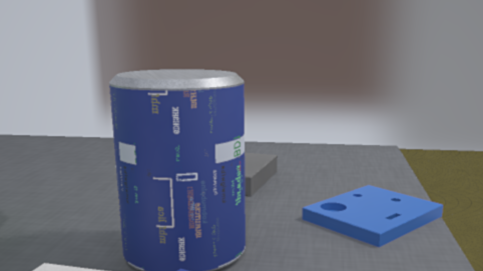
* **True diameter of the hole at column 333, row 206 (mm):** 19 millimeters
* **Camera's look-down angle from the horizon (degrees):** 12°
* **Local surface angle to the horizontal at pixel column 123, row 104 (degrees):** 90°
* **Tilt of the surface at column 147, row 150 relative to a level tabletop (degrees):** 90°
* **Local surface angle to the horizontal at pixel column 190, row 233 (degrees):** 90°
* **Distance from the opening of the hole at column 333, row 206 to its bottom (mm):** 6 millimeters
